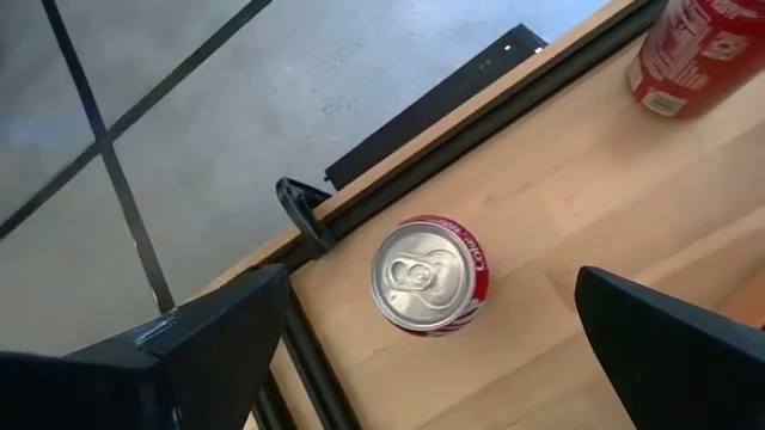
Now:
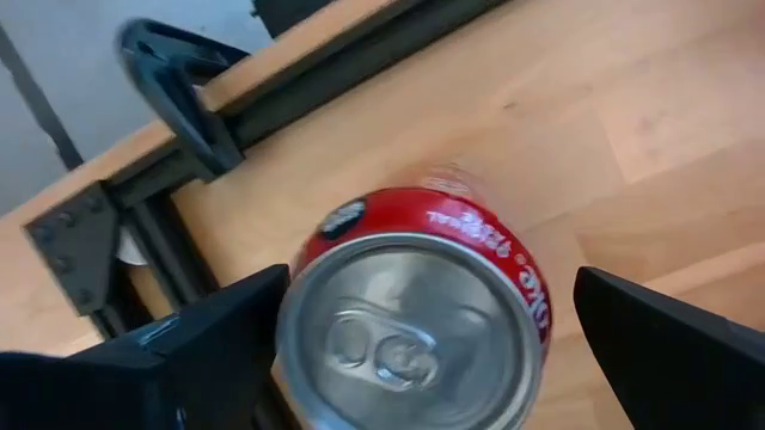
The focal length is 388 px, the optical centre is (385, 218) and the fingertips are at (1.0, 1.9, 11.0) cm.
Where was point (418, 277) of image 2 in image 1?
[425, 241]
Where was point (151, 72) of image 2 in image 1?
[291, 200]
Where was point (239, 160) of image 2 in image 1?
[334, 244]
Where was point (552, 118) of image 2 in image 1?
[513, 203]
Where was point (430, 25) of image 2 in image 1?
[433, 164]
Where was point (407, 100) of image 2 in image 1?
[426, 205]
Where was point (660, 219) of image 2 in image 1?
[592, 254]
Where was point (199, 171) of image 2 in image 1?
[312, 254]
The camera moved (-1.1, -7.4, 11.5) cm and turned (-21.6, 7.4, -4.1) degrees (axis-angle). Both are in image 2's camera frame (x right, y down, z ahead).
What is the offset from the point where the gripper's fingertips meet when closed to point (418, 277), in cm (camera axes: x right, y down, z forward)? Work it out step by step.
Match in image 1: (425, 241)
Lens distortion: small
Corrected for the turn = (425, 241) rotated by (21.6, -7.4, 4.1) degrees = (379, 92)
Parallax in y = 92 - 277 = -185 px
Pixels from centre = 92 - 218 = -126 px
Depth = (focal length × move down - pixels from centre × move ahead) / parallax = (388 × (-7.4) - (-126) × 11.5) / (-185) = (-2871.2 - (-1449)) / (-185) = -1422.2 / (-185) = 7.7 cm
Right of the camera = (x - centre x) × depth / focal length = (418 - 385) × 7.7 / 388 = 0.7 cm
Down from the camera = (y - centre y) × depth / focal length = (277 - 218) × 7.7 / 388 = 1.2 cm
Offset = (right, down, depth) - fingertips = (0.7, 1.2, 7.7) - (1.0, 1.9, 11.0) = (-0.3, -0.7, -3.3) cm
If I closed now, would that point be between the fingertips? no
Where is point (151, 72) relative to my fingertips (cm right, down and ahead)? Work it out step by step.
Match in image 1: (291, 200)
Lens distortion: small
Corrected for the turn = (291, 200) rotated by (21.6, -7.4, 4.1) degrees = (230, 29)
Parallax in x = 230 - 151 = 79 px
Pixels from centre = 230 - 385 = -155 px
Depth = (focal length × move right - pixels from centre × move ahead) / parallax = (388 × (-1.1) - (-155) × 11.5) / 79 = (-426.8 - (-1782.5)) / 79 = 1355.7 / 79 = 17.2 cm
Right of the camera ≈ -10.6 cm
Down from the camera ≈ -6.5 cm
Offset = (right, down, depth) - fingertips = (-10.6, -6.5, 17.2) - (1.0, 1.9, 11.0) = (-11.6, -8.4, 6.2) cm
If I closed now, would that point be between the fingertips? no
